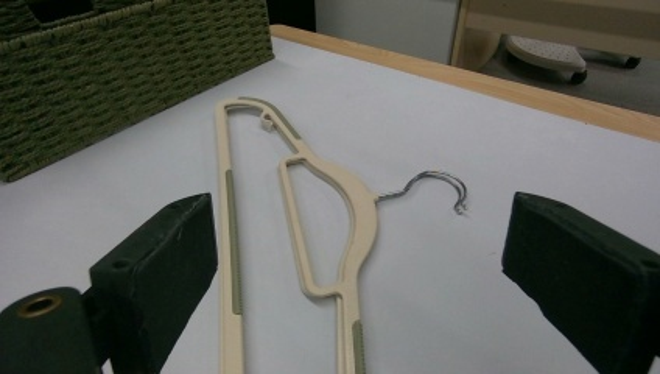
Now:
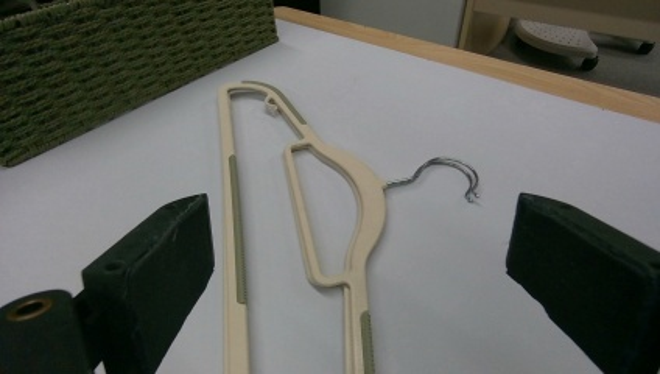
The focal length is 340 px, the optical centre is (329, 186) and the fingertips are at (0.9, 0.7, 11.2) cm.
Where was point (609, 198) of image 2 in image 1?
[592, 209]
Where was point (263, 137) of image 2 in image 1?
[259, 152]
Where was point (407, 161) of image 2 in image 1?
[398, 174]
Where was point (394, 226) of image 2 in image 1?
[386, 238]
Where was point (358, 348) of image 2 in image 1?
[350, 356]
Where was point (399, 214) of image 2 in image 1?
[390, 226]
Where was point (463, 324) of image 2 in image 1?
[454, 331]
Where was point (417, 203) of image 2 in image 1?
[408, 215]
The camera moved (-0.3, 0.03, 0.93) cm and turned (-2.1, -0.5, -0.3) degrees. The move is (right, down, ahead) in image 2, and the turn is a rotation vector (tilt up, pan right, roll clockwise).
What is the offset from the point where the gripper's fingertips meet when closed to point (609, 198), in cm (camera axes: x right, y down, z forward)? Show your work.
In image 1: (592, 209)
Lens distortion: small
With the camera's turn undone = (592, 209) rotated by (2.1, 0.5, 0.3) degrees = (596, 198)
Shift in x = 596 − 609 = -13 px
Pixels from centre = 596 − 329 = 267 px
Depth = (focal length × move right − pixels from centre × move ahead) ÷ shift = (340 × (-0.3) − 267 × 0.93) ÷ (-13) = (-102 − 248.31) ÷ (-13) = -350.31 ÷ (-13) = 26.9 cm
Right of the camera ≈ 22.5 cm
Down from the camera ≈ 1.0 cm
From the fingertips = (right, down, depth) − fingertips = (22.5, 1.0, 26.9) − (0.9, 0.7, 11.2) = (21.6, 0.3, 15.7) cm
Would closing now pinch that exact spot? no
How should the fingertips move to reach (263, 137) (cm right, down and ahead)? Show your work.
In image 1: (259, 152)
Lens distortion: small
With the camera's turn undone = (259, 152) rotated by (2.1, 0.5, 0.3) degrees = (262, 139)
Shift in y = 139 − 137 = 2 px, too small to triangulate
Depth by eye ≈ 34.9 cm
Right of the camera = (x − centre x) × depth ÷ focal length = (263 − 329) × 34.9 ÷ 340 = -6.8 cm
Down from the camera = (y − centre y) × depth ÷ focal length = (137 − 186) × 34.9 ÷ 340 = -5.0 cm
From the fingertips = (right, down, depth) − fingertips = (-6.8, -5.0, 34.9) − (0.9, 0.7, 11.2) = (-7.7, -5.7, 23.7) cm
Would closing now pinch that exact spot? no
